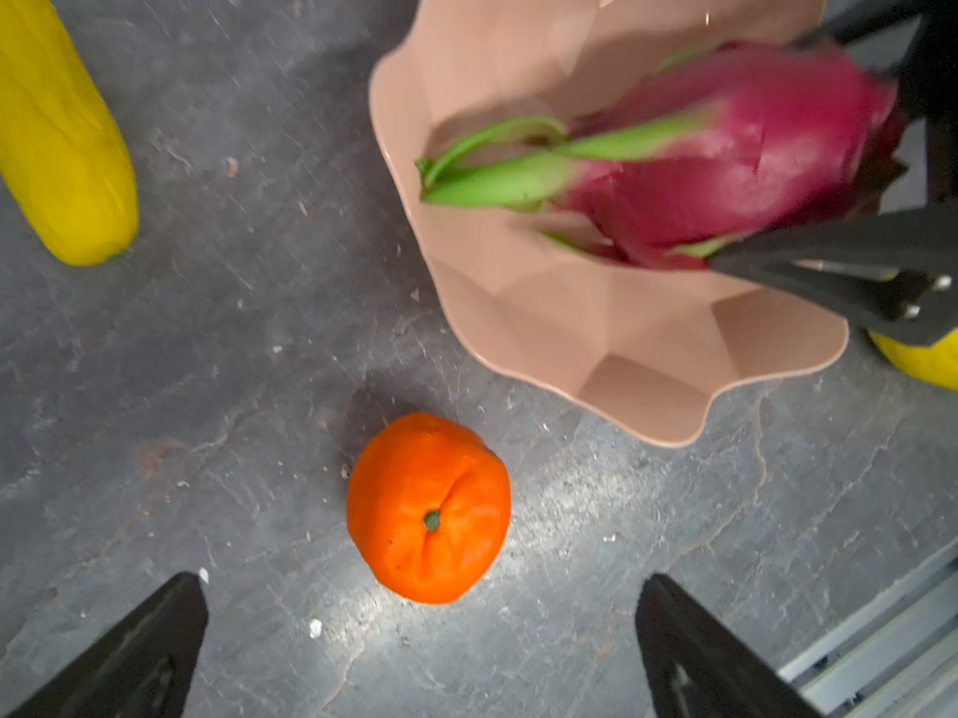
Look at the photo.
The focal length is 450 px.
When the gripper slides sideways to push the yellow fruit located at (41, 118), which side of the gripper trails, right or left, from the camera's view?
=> right
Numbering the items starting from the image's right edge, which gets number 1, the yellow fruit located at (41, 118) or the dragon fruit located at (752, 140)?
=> the dragon fruit
